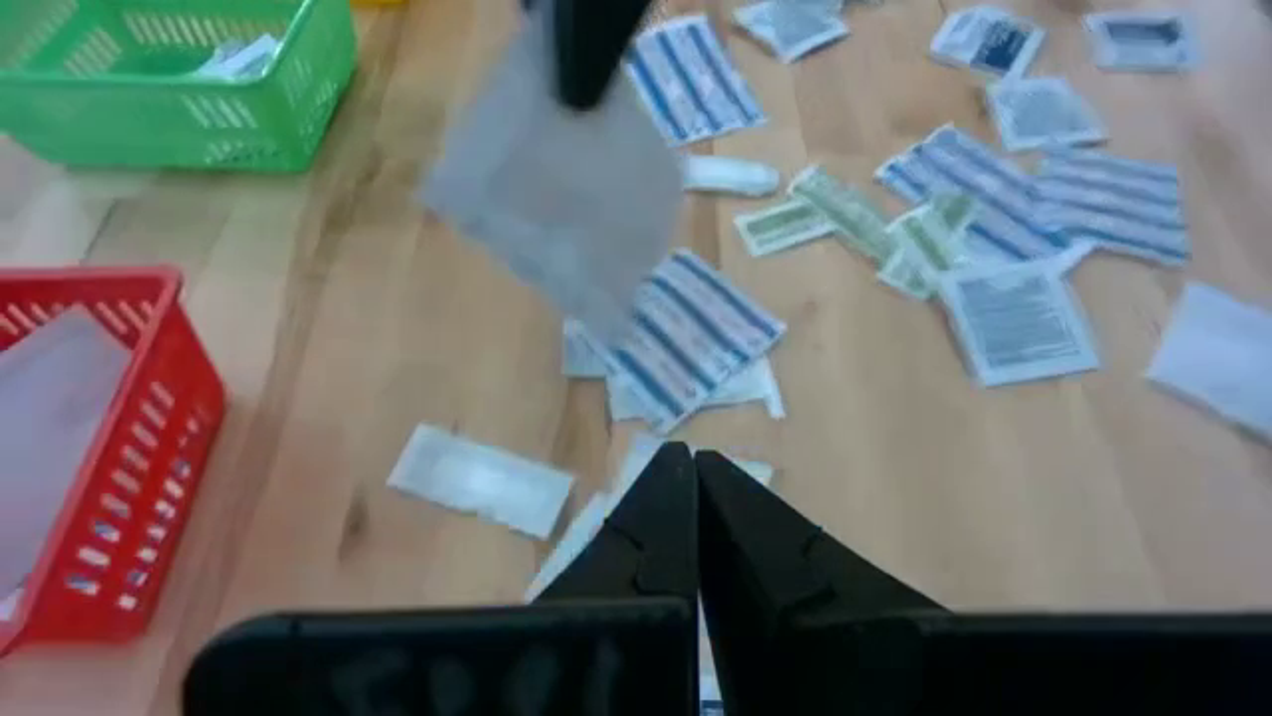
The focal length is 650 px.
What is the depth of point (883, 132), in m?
0.31
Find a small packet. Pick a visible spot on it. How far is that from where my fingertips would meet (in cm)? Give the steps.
Where the fingertips would meet: at (701, 475), depth ≈ 11.0 cm
Small packet: at (1044, 116), depth ≈ 31.0 cm
Forward = object depth - fingertip depth = 31.0 - 11.0 = 20.0 cm
Right of the fingertips ≈ 18.6 cm
Down from the fingertips ≈ -13.9 cm
Straight-line distance = sqrt(forward^2 + right^2 + down^2) = sqrt(20.0^2 + 18.6^2 + (-13.9)^2) = 30.6 cm
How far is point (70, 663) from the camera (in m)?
0.19
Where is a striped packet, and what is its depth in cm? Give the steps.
Location: (1110, 205)
Opposite edges: (1038, 188), (1184, 218)
Apparent span = sqrt((1184 - 1038)^2 + (218 - 188)^2) = 149 px
Physical span ≈ 6.1 cm
Depth = focal length * physical span / apparent span = 650 * 6.1 / 149 = 26.6 cm
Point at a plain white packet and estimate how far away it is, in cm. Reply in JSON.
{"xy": [553, 178], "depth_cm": 15.1}
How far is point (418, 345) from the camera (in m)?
0.25
